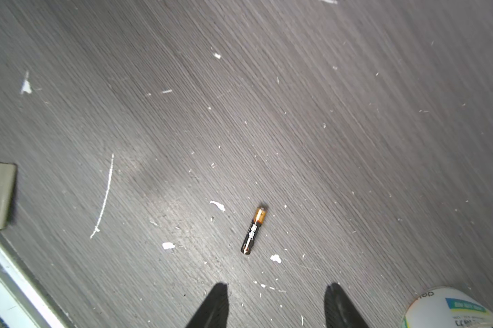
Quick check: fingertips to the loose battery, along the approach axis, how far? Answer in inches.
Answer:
4.2 inches
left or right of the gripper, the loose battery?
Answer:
left
